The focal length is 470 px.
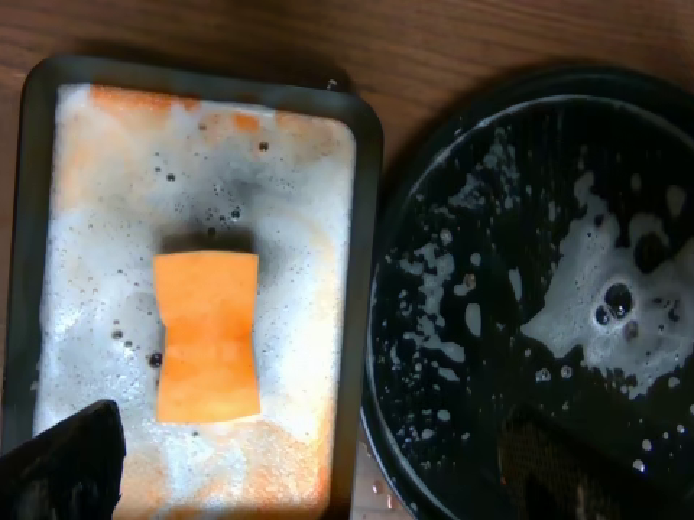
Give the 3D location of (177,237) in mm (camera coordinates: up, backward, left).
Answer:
(13, -267, 99)

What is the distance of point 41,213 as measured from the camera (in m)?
0.240

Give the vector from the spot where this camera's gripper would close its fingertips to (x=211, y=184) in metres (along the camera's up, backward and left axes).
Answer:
(0.079, -0.177, 0.072)

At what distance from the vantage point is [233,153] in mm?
274

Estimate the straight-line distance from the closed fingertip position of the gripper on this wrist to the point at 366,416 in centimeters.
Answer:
20.5

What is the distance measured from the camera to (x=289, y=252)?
0.284 m

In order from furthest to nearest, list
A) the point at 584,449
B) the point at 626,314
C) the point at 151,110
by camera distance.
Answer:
the point at 626,314 > the point at 151,110 > the point at 584,449

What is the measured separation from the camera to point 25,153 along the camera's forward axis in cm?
23.3

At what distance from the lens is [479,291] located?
0.313 meters

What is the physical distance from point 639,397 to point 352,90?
0.978 ft

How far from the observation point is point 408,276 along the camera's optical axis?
298 mm

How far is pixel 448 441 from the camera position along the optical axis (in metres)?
0.309

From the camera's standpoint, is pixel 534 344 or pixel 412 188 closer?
pixel 412 188

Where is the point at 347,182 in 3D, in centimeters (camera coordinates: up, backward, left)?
(4.8, -29.1, 0.0)

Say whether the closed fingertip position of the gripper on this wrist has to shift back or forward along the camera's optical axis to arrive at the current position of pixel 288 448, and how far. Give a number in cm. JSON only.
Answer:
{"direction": "forward", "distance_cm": 19.0}

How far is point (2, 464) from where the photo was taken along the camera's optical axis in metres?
0.062

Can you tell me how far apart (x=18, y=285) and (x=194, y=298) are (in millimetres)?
91

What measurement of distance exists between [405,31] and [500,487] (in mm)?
309

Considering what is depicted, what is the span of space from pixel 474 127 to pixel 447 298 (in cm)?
11.0

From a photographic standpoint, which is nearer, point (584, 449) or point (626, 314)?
point (584, 449)

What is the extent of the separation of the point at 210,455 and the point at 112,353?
3.31 inches

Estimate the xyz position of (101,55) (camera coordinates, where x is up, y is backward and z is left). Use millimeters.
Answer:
(117, -258, 141)

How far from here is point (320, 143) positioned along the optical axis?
287 mm

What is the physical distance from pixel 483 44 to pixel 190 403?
0.295 metres

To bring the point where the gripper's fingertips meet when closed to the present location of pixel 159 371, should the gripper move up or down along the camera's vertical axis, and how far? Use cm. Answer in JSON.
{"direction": "down", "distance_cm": 3.2}

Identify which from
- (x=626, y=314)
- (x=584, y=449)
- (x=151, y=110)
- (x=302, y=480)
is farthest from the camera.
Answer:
(x=626, y=314)

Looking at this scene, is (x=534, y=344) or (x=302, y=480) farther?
(x=534, y=344)
